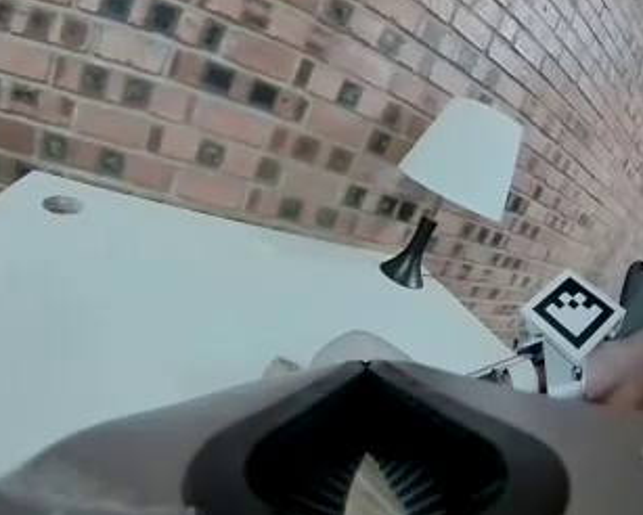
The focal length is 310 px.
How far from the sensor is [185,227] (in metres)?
0.48

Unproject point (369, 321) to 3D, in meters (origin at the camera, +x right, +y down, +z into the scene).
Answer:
(0.069, 0.095, 0.463)

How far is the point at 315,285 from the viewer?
49.5 cm

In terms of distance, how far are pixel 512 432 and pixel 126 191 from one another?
580 millimetres

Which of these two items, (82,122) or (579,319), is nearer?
(579,319)

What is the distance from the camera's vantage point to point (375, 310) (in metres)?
0.50

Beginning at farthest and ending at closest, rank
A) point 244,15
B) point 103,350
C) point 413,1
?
point 413,1 > point 244,15 > point 103,350

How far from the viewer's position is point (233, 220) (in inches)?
22.34

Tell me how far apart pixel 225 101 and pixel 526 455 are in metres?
0.53

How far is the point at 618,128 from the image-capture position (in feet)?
2.64

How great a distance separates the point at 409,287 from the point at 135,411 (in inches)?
19.69

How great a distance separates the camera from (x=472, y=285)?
91.0 cm

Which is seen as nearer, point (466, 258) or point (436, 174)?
point (436, 174)

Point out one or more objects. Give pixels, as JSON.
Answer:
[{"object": "case", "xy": [352, 346]}]

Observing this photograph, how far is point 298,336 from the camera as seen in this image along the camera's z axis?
0.38m

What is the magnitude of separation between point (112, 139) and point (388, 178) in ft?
1.68

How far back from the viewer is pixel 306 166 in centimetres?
55.8

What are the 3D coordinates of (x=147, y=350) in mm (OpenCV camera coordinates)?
(-157, 88, 275)
